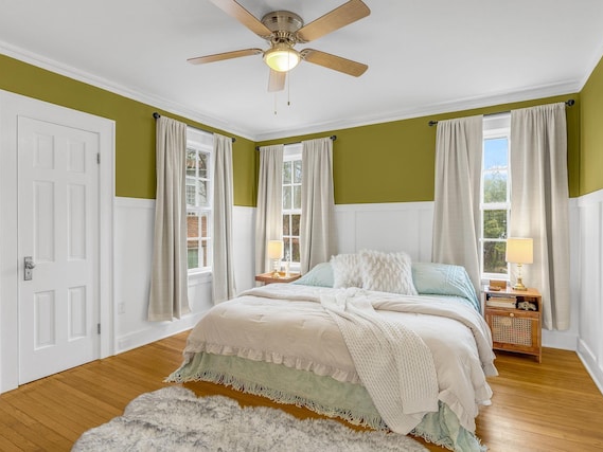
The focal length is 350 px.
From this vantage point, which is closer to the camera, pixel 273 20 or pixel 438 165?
pixel 273 20

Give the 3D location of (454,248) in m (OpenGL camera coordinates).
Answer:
(1.70, -0.25, -3.97)

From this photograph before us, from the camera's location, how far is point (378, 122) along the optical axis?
450 cm

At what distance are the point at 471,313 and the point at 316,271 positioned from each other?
1764 mm

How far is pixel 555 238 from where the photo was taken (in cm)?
359

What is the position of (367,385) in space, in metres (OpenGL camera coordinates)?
(0.40, -0.97, -2.14)

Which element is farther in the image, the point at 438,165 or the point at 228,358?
the point at 438,165

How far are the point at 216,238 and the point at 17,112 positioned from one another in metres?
2.43

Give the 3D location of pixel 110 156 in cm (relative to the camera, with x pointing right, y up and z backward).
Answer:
(-188, 69, -336)

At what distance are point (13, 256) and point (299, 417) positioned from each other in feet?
8.18

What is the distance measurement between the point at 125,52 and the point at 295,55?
149 centimetres

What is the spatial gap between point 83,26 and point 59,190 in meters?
1.35

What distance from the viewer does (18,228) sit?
268 centimetres

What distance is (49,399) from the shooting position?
8.18 feet

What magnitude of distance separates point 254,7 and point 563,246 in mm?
3559

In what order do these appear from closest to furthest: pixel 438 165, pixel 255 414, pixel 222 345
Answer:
pixel 255 414
pixel 222 345
pixel 438 165

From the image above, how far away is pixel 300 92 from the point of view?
371 cm

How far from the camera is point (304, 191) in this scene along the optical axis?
4.84 m

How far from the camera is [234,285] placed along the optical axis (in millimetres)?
4731

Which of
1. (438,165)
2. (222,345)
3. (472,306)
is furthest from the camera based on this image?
(438,165)

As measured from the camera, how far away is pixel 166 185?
3.80 metres

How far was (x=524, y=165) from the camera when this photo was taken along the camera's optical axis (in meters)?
3.72

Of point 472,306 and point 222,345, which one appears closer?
point 222,345
